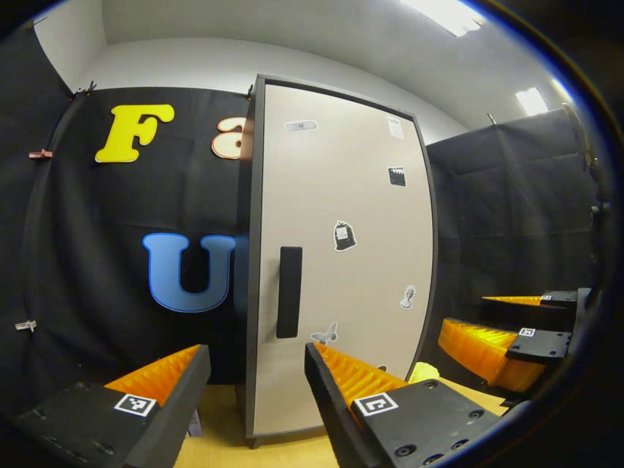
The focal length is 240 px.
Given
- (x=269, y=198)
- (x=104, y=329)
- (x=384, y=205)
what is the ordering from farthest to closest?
(x=104, y=329) > (x=384, y=205) > (x=269, y=198)

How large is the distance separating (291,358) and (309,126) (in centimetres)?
46.4

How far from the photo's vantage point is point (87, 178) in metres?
0.536

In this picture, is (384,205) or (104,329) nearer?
(384,205)

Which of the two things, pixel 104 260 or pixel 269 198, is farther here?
pixel 104 260

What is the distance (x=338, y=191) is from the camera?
0.394m

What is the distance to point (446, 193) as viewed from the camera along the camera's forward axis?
4.523 feet

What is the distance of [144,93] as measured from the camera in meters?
0.665

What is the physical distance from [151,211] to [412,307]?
82.9 cm

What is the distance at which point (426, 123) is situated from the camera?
1665mm

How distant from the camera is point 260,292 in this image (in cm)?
33.2

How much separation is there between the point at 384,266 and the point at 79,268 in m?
0.918

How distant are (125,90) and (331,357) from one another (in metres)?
1.257

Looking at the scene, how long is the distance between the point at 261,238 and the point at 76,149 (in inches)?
35.87

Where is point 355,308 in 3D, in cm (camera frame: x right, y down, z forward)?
(8.1, 14.6, 39.2)

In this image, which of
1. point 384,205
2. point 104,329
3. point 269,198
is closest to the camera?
point 269,198

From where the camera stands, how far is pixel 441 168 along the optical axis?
140.2cm

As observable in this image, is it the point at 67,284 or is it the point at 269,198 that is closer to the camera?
the point at 269,198

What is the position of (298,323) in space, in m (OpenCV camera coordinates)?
(-0.016, 0.161, 0.351)

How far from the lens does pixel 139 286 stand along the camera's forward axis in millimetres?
610

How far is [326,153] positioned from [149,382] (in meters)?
0.417

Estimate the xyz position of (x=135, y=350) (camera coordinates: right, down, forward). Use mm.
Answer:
(-599, 491, 565)

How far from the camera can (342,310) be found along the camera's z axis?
1.256 feet
